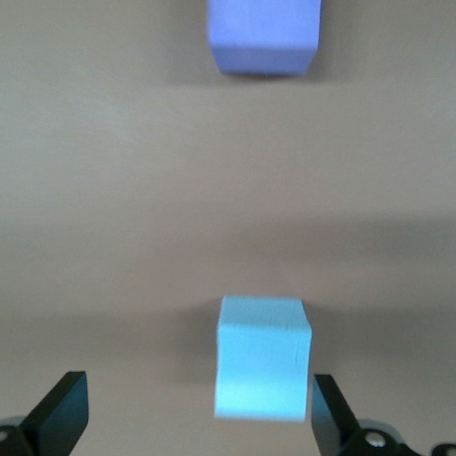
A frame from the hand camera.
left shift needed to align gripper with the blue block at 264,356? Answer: no
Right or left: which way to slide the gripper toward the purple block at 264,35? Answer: right
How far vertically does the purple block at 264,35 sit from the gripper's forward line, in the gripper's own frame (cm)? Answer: up: 16.6 cm
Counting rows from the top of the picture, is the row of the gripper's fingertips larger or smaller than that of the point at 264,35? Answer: larger
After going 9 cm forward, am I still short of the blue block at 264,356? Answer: no
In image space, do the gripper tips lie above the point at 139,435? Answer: yes
